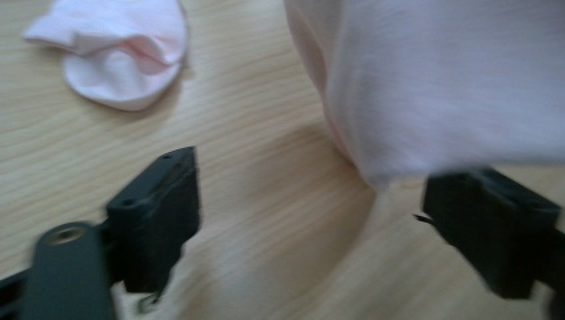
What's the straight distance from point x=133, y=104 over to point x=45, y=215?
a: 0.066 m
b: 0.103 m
a
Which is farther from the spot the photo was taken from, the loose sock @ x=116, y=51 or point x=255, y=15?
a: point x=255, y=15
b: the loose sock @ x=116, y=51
a
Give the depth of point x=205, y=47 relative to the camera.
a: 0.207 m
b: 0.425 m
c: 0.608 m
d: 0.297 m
a
